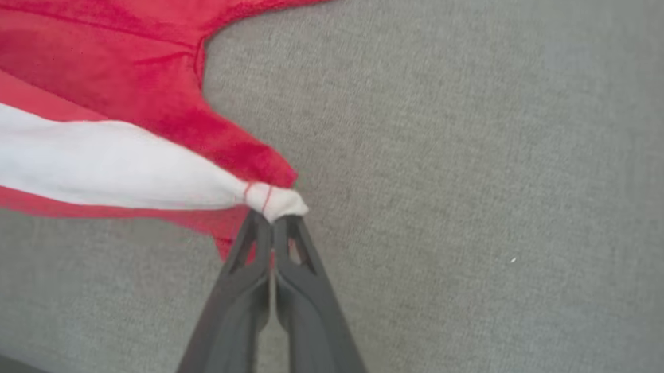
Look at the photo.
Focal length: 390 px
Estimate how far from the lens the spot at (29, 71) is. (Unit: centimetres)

~19.4 centimetres

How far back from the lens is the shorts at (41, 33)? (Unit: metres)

~0.199 metres

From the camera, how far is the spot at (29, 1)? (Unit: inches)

~8.0 inches

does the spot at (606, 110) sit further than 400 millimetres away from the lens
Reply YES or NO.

NO

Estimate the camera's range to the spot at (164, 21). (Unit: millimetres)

~213 millimetres

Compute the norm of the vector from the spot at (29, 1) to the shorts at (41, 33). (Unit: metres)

~0.024 metres

